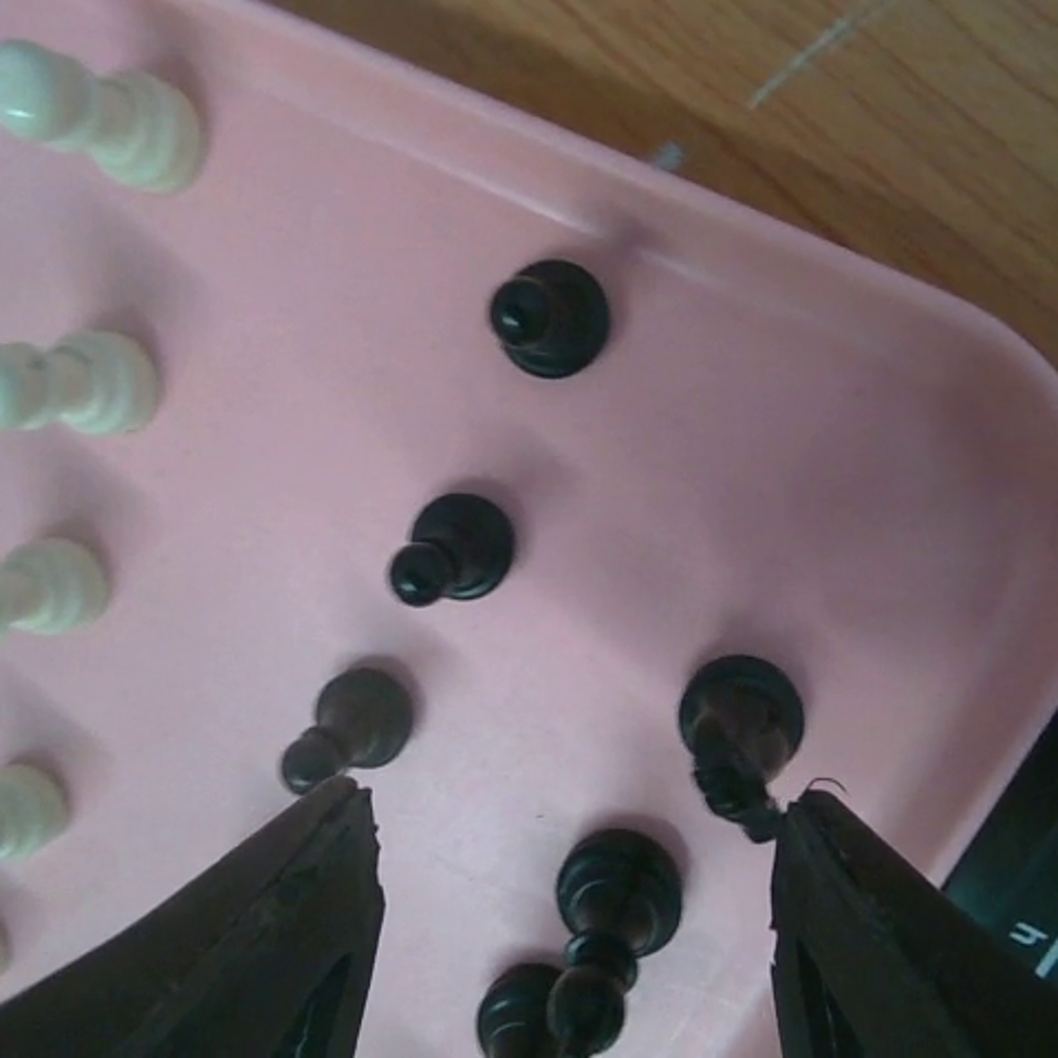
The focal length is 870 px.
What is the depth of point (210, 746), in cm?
14.5
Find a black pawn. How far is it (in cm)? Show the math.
Location: (360, 728)
Opposite edges: (316, 718), (389, 762)
Span in the image = √((389 − 316)² + (762 − 718)²) = 85 px
True span ≈ 1.3 cm
Distance = focal length × true span ÷ span in the image = 870 × 1.3 ÷ 85 = 13.3 cm
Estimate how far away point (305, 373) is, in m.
0.129
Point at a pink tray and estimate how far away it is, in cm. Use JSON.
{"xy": [816, 468], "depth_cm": 11.7}
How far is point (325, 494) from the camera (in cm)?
13.2
